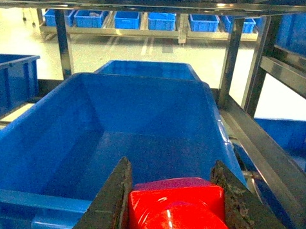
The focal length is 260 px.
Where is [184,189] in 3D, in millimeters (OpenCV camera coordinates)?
(9, 23, 78)

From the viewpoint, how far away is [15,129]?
36.7cm

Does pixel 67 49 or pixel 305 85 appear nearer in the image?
pixel 305 85

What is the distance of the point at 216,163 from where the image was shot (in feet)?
0.318

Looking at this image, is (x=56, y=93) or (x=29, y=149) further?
(x=56, y=93)

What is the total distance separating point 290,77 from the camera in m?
0.777

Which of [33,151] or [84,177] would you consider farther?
[84,177]

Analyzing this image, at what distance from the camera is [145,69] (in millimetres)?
1037

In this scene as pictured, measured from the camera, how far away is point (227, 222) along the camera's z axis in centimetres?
7.9

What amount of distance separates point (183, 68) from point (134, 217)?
95.8 centimetres

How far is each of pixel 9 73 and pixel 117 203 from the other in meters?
0.944

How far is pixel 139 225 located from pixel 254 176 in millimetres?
662

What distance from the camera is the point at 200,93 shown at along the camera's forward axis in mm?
608

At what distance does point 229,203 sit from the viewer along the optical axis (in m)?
0.079

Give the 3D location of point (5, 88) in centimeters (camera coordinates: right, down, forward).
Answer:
(-49.8, -8.5, 85.3)

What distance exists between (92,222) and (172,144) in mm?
590

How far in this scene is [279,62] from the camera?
0.847 meters
